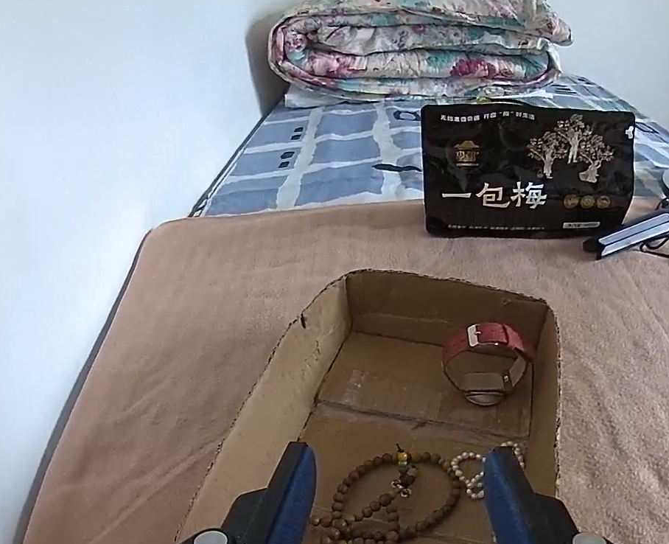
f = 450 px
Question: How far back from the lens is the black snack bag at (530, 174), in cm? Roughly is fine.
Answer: 44

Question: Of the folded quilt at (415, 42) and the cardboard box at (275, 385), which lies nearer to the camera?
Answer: cardboard box

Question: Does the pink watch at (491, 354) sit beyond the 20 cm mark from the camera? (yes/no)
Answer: yes

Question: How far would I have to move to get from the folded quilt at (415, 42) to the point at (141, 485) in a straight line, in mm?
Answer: 1055

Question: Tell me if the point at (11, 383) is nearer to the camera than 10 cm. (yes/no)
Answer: no

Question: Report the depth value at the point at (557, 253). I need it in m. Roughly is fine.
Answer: 0.45

